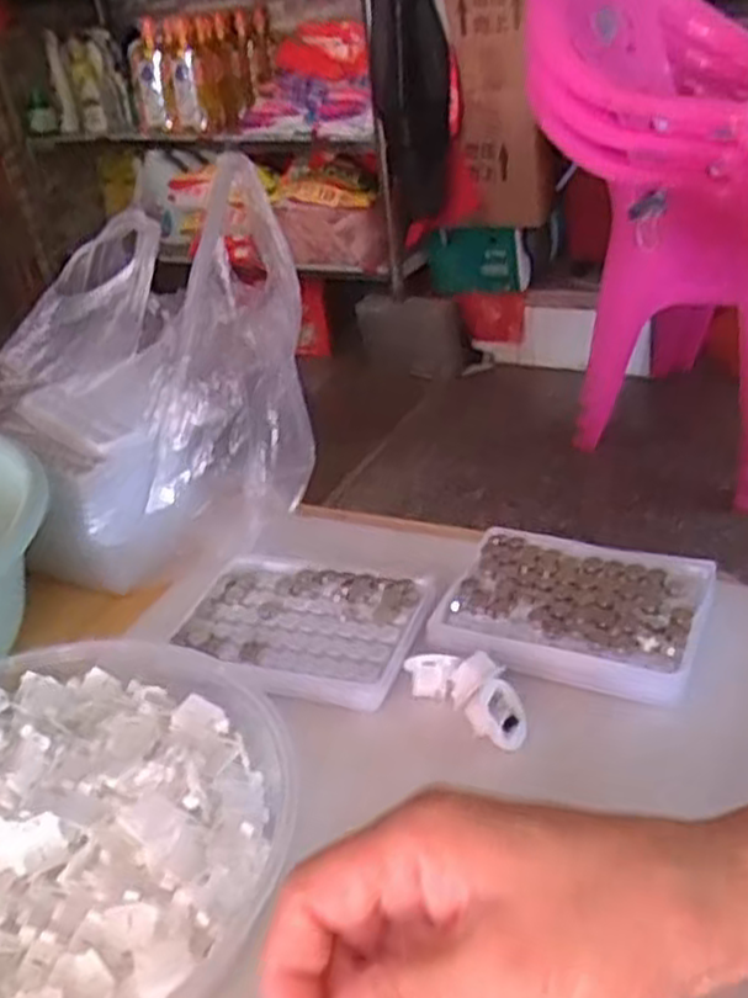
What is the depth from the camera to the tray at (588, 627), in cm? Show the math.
Edge pixels: (452, 584), (699, 641)
Physical size parallel to the image plane ≈ 13.3 cm
Size in pixels = √((699 - 452)² + (641 - 584)²) = 253 px
Focal length ≈ 940 px
Distance = focal length · physical size / size in pixels = 940 · 13.3 / 253 = 49.4 cm
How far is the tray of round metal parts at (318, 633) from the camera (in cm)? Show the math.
Edge pixels: (185, 618), (411, 648)
Physical size parallel to the image plane ≈ 12.4 cm
Size in pixels = √((411 - 185)² + (648 - 618)²) = 228 px
Distance = focal length · physical size / size in pixels = 940 · 12.4 / 228 = 51.1 cm
